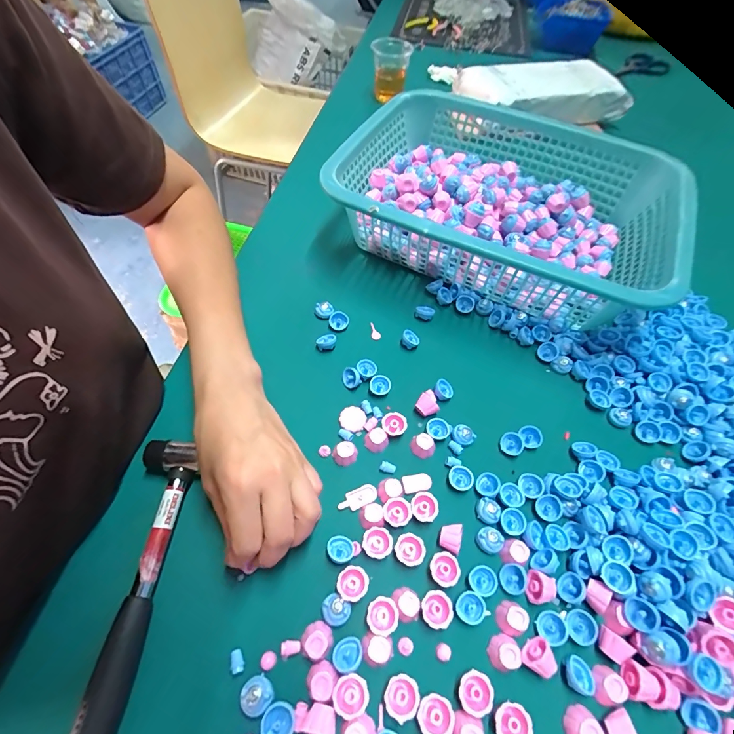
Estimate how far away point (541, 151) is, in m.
0.377
